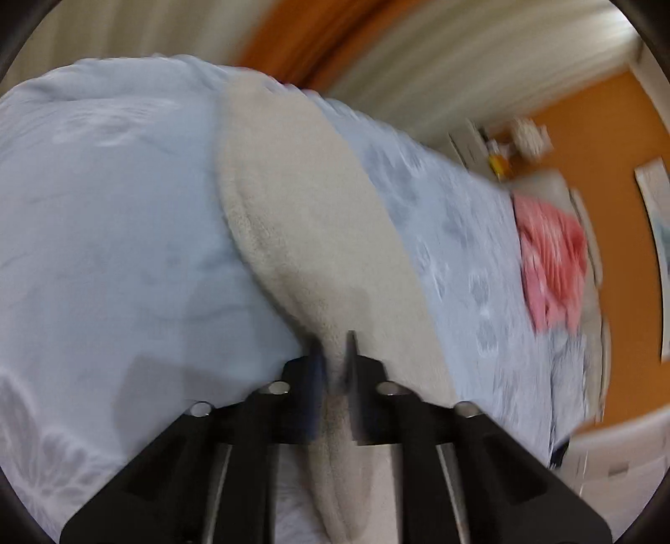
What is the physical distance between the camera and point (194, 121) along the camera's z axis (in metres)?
0.128

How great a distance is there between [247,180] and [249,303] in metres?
0.068

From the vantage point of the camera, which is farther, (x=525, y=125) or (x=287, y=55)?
(x=525, y=125)

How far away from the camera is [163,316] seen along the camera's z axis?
0.309ft

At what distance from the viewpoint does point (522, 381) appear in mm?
424

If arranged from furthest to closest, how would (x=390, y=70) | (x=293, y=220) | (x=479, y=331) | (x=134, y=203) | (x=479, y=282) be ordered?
(x=390, y=70)
(x=479, y=282)
(x=479, y=331)
(x=293, y=220)
(x=134, y=203)

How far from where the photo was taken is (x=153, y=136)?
10.9cm

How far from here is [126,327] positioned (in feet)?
0.267

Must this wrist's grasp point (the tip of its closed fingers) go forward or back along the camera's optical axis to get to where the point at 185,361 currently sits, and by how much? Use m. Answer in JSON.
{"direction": "back", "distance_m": 0.036}

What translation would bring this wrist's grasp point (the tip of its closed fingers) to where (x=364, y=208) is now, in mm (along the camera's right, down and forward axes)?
(24, -83, 58)

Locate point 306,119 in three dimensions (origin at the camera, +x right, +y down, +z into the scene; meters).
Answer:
(-0.022, -0.127, 0.187)

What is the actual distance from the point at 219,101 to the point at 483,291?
399mm

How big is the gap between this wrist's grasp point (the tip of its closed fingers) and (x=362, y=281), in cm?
4.5

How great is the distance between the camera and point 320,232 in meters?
0.151

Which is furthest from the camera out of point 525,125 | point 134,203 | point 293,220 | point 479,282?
point 525,125

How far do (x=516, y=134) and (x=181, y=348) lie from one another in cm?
199.2

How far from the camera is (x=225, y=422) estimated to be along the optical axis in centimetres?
6.3

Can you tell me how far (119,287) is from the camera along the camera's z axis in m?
0.084

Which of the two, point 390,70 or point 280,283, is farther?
point 390,70

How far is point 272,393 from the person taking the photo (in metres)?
0.073

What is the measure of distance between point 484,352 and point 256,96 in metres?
0.380

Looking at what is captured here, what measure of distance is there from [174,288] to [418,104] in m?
1.380

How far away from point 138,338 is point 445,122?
5.557ft

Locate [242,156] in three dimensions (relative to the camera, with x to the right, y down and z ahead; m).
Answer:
(-0.054, -0.069, 0.137)

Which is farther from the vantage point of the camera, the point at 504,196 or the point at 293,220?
the point at 504,196

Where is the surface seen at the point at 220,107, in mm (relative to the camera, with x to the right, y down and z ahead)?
(-80, -117, 144)

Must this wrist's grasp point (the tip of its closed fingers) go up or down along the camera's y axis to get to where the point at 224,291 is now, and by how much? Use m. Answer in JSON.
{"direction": "up", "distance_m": 0.026}
